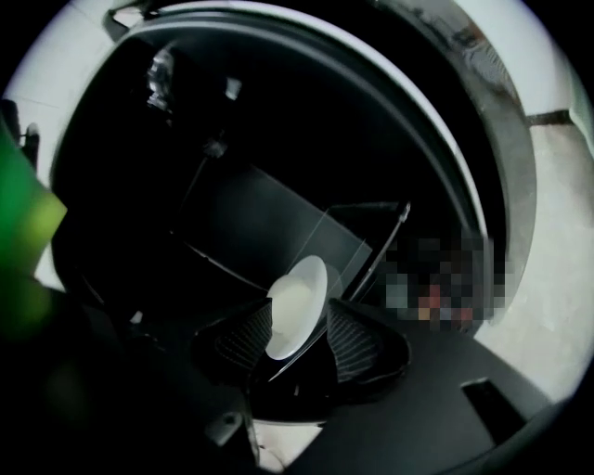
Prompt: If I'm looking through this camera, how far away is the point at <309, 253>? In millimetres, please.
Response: Approximately 339 mm.

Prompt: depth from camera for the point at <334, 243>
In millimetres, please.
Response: Estimated at 342 mm.

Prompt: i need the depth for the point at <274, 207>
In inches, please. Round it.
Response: Maybe 13 in.

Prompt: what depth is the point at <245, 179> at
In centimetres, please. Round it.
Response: That's 30 cm.

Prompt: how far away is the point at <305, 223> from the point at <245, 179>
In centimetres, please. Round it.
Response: Straight line: 17 cm.

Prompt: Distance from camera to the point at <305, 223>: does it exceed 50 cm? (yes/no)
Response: No.

